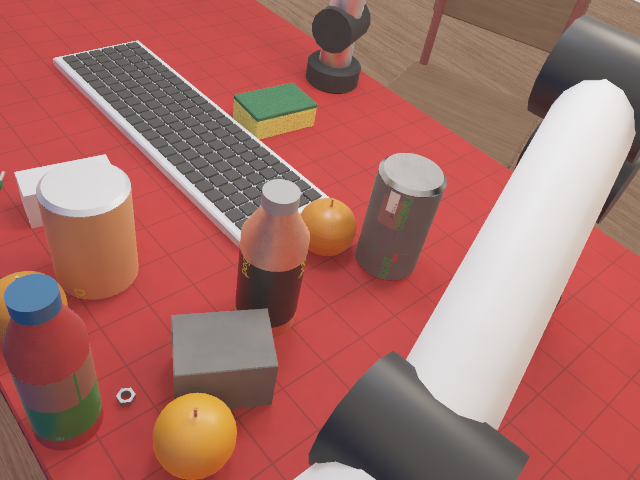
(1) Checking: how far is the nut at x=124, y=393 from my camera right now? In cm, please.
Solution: 46.7 centimetres.
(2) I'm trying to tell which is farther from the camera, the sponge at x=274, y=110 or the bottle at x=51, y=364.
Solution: The sponge.
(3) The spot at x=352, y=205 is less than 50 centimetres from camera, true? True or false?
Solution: False.
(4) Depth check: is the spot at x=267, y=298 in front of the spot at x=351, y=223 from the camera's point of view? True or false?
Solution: True.
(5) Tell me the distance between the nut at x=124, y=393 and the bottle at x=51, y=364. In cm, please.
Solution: 11.7 centimetres.
